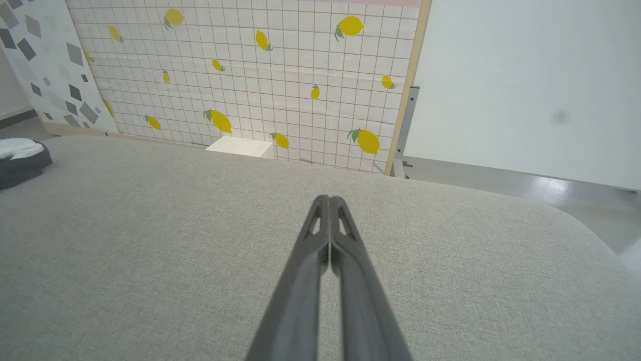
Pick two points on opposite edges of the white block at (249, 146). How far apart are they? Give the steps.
Physical size ≈ 23.9 cm
Opposite edges: (214, 142), (272, 150)
Apparent size = √((272 - 214)² + (150 - 142)²) = 59 px
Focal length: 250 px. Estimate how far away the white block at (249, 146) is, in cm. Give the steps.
Distance from the camera = focal length × physical size / apparent size = 250 × 23.9 / 59 = 101.3 cm
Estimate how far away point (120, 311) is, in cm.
21.0
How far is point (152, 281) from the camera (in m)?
0.233
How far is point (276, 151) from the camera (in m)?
1.027
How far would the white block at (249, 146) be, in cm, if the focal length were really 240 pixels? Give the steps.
Distance from the camera = focal length × physical size / apparent size = 240 × 23.9 / 59 = 97.2 cm
